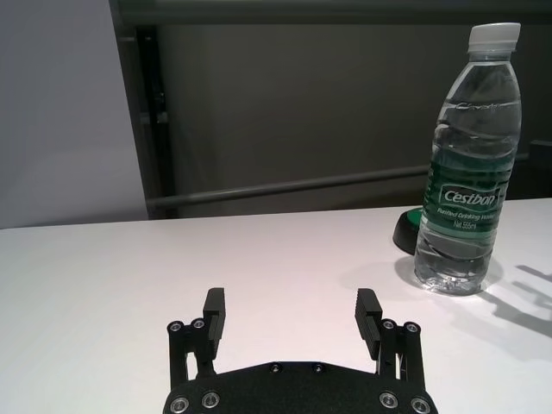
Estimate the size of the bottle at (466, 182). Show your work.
Actual size ≈ 22.4 cm
Endpoints: (444, 292), (500, 23)
Apparent size = sqrt((500 - 444)^2 + (292 - 23)^2) = 275 px
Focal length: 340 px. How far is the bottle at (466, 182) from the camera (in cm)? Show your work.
Distance from the camera = focal length * actual size / apparent size = 340 * 22.4 / 275 = 27.7 cm
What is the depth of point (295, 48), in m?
0.82
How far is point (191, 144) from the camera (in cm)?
84.5
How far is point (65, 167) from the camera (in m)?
0.46
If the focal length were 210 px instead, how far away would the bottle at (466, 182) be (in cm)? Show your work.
Distance from the camera = focal length * actual size / apparent size = 210 * 22.4 / 275 = 17.1 cm
